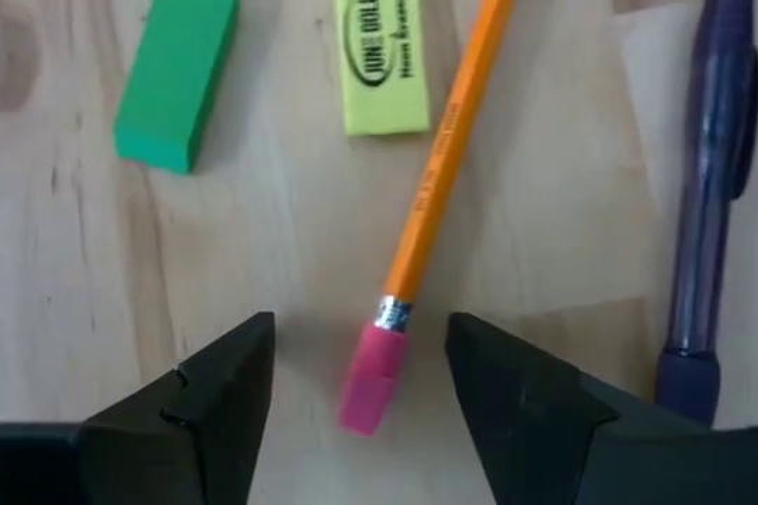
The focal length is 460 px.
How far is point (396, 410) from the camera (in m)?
0.110
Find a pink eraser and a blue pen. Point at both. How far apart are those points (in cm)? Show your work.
Pink eraser: at (376, 362), depth ~ 10.3 cm
Blue pen: at (726, 72), depth ~ 10.5 cm
Gap across the image ~ 10.6 cm
Depth gap = 10.5 - 10.3 = 0.2 cm
Straight-line distance = sqrt(gap across the image**2 + depth gap**2) = sqrt(10.6**2 + 0.2**2) = 10.6 cm
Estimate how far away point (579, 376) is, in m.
0.073
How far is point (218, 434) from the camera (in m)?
0.064
